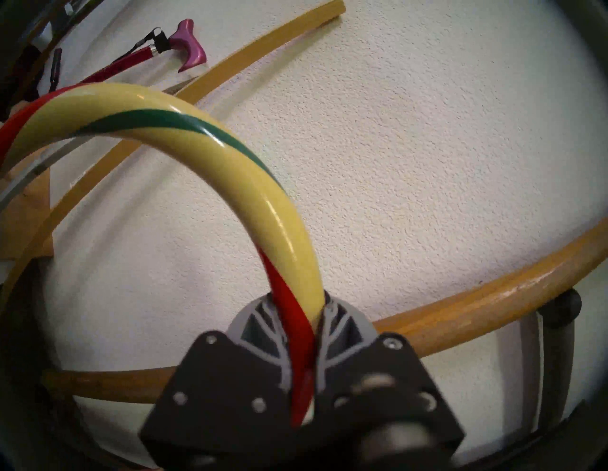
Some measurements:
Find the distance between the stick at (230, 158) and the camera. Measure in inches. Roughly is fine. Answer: Close to 3 in.
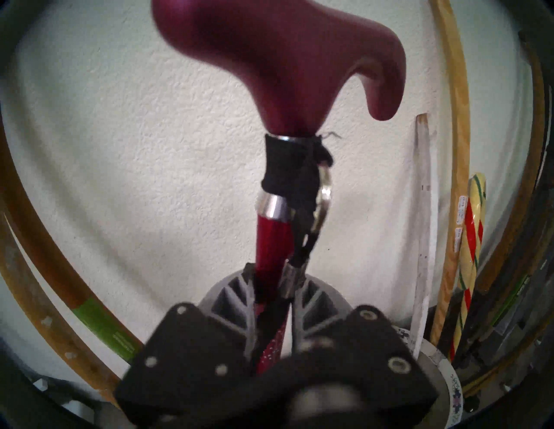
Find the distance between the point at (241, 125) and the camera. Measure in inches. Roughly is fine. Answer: Close to 8 in.
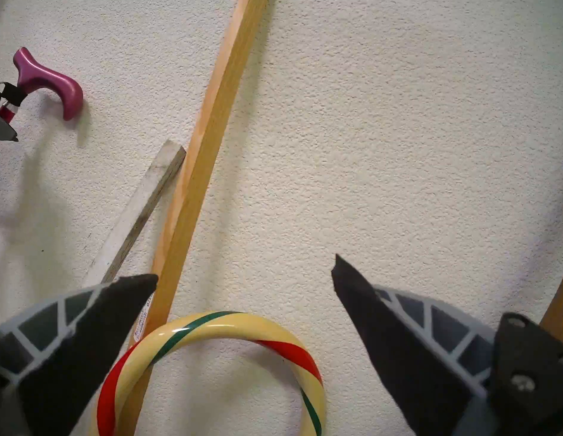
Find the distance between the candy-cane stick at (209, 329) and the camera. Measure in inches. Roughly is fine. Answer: Close to 9 in.
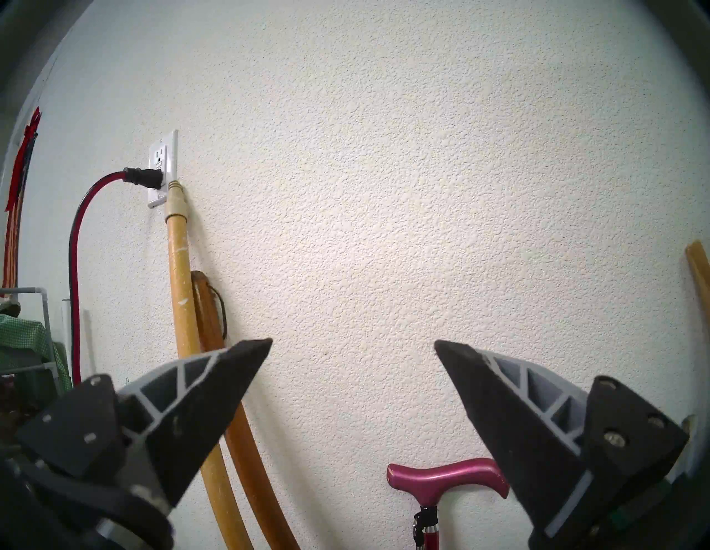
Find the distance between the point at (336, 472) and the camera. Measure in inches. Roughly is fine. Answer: Close to 11 in.
